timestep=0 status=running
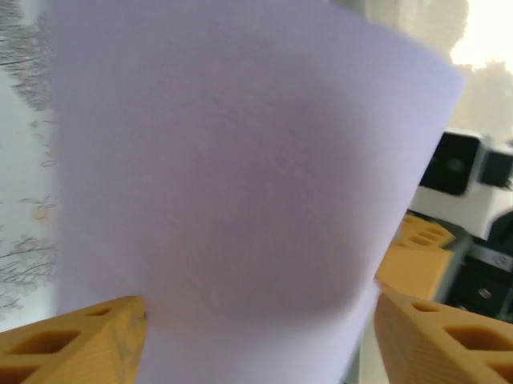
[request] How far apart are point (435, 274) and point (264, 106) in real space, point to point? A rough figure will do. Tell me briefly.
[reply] Straight line: 129 millimetres.
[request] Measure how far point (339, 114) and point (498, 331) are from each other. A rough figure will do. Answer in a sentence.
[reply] I'd say 65 millimetres.
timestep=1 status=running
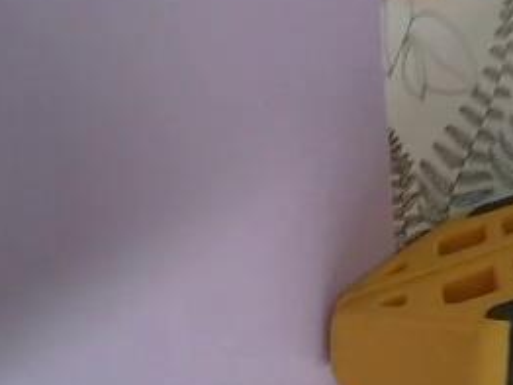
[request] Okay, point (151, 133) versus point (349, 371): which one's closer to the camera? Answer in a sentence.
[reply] That would be point (151, 133).
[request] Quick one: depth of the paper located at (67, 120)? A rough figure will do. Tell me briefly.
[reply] 108 millimetres.
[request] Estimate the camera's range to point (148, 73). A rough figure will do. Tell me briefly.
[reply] Looks like 113 millimetres.
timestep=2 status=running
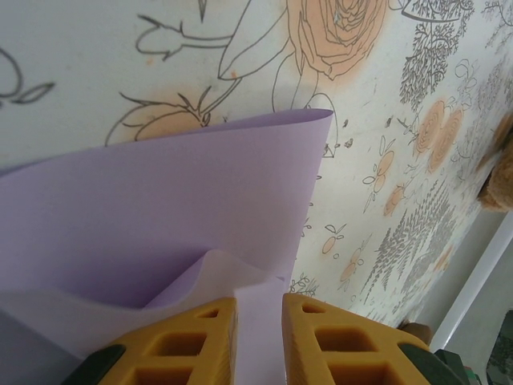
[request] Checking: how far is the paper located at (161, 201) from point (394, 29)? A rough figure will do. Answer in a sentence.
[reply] I get 83 millimetres.
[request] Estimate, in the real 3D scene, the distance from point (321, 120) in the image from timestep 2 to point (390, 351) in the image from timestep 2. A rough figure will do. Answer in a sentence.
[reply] It comes to 55 millimetres.
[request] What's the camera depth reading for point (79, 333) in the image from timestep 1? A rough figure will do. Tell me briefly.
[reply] Somewhere near 117 millimetres.
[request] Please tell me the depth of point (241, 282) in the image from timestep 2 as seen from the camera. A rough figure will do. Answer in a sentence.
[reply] Its depth is about 97 millimetres.
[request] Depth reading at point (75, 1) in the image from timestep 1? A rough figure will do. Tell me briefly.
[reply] Approximately 105 millimetres.
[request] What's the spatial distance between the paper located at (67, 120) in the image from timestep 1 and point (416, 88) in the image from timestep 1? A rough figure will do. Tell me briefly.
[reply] roughly 69 millimetres
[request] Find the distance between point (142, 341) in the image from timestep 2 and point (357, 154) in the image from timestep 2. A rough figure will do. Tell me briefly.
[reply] Roughly 87 millimetres in a straight line.
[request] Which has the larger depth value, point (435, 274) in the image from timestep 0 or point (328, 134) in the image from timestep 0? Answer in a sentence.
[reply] Point (435, 274) in the image from timestep 0 is deeper.
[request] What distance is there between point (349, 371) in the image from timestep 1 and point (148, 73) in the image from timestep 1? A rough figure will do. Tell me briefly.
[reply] Just about 66 millimetres.
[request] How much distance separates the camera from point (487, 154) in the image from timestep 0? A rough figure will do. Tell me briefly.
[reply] Approximately 194 millimetres.
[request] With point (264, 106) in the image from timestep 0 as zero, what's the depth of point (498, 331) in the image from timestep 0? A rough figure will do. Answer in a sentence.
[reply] My estimate is -30 millimetres.
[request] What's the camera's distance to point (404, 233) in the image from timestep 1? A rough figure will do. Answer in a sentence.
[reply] I'd estimate 155 millimetres.
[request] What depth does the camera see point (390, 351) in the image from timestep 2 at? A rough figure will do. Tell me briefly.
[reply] About 60 millimetres from the camera.
